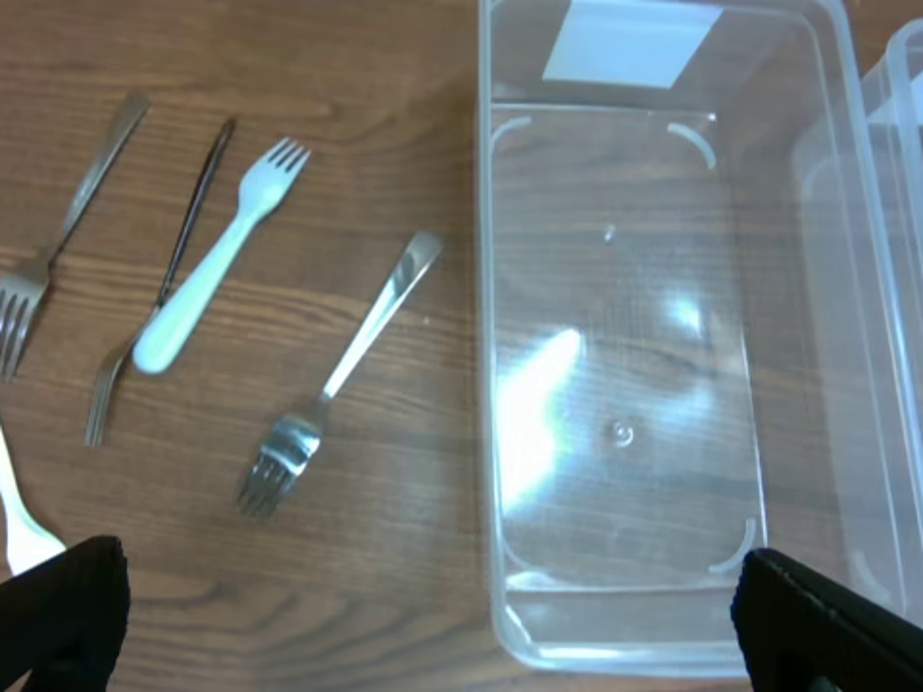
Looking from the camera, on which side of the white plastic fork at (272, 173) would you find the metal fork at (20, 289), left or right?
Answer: Left
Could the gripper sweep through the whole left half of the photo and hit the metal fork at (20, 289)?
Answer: Yes
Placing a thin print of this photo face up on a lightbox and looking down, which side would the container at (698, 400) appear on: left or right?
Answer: Right
